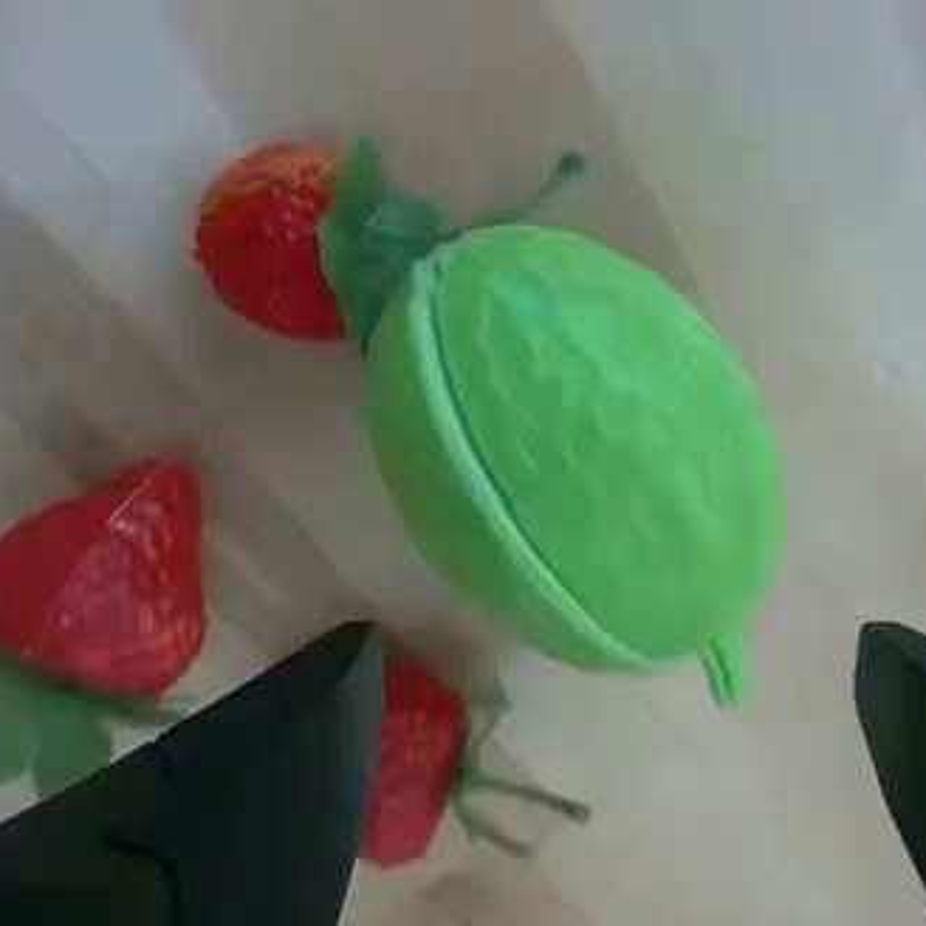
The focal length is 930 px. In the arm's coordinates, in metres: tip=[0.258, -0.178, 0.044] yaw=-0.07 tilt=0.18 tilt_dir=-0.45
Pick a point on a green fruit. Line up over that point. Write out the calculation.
Green fruit: pixel (571, 427)
Spot straight below the gripper: (624, 610)
Offset right in the picture ≈ -0.007 m
Offset up in the picture ≈ 0.025 m
Picture right, in the arm's axes = (cos(yaw), sin(yaw)) = (cos(-0.07), sin(-0.07)) = (0.998, -0.070)
Picture up, in the arm's axes = (-sin(yaw), cos(yaw)) = (0.070, 0.998)
Move = offset right × picture right + offset up × picture up = -0.007 × (0.998, -0.070) + 0.025 × (0.070, 0.998) = (-0.005, 0.025) m
Goal = tip + move = (0.258, -0.178) + (-0.005, 0.025) = (0.253, -0.153) m
Distance to move = √((-0.005)² + 0.025²) = 0.025 m
Lined up to begin with (within 0.02 m)? 0.025 ≥ 0.02, so no
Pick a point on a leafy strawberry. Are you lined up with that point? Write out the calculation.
Leafy strawberry: pixel (427, 772)
Spot straight below the gripper: (624, 610)
Offset right in the picture ≈ -0.026 m
Offset up in the picture ≈ -0.037 m
Picture right, in the arm's axes = (cos(yaw), sin(yaw)) = (cos(-0.07), sin(-0.07)) = (0.998, -0.070)
Picture up, in the arm's axes = (-sin(yaw), cos(yaw)) = (0.070, 0.998)
Move = offset right × picture right + offset up × picture up = -0.026 × (0.998, -0.070) + (-0.037) × (0.070, 0.998) = (-0.029, -0.035) m
Goal = tip + move = (0.258, -0.178) + (-0.029, -0.035) = (0.229, -0.213) m
Distance to move = √((-0.029)² + (-0.035)²) = 0.045 m
Lined up (within 0.02 m)? 0.045 ≥ 0.02, so no
